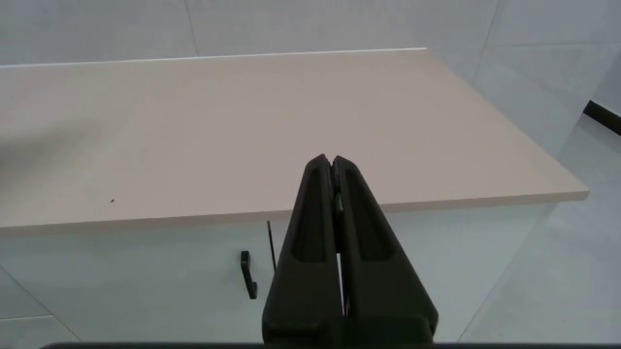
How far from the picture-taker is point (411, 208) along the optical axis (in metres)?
0.42

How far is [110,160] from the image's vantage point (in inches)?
19.00

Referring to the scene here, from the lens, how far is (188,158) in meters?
0.48

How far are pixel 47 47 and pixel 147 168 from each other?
65.5cm

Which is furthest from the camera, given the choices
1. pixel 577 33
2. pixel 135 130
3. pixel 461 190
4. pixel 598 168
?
pixel 598 168

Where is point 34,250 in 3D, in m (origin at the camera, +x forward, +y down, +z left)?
(0.429, 0.100, 0.377)

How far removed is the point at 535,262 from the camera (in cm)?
117.8

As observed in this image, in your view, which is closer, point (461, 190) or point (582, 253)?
point (461, 190)

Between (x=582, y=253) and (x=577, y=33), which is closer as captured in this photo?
(x=577, y=33)

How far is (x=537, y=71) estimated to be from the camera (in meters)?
1.00

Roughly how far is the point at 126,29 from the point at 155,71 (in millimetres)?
157

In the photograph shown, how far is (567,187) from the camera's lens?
1.400 ft

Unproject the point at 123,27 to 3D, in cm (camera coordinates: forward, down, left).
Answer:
(80.3, -38.8, 47.7)

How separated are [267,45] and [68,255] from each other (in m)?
0.68

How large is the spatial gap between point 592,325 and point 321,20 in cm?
128.6

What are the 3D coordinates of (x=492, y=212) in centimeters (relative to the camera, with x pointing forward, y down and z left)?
(44.9, 5.1, -26.4)

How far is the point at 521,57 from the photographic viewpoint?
95.9cm

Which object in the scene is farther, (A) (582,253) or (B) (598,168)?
(B) (598,168)

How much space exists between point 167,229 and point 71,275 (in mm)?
200

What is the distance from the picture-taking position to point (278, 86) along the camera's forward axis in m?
0.68

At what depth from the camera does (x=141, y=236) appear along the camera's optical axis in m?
0.42

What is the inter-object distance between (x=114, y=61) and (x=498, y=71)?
113.3cm

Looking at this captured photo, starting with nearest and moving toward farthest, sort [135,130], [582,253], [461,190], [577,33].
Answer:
1. [461,190]
2. [135,130]
3. [577,33]
4. [582,253]
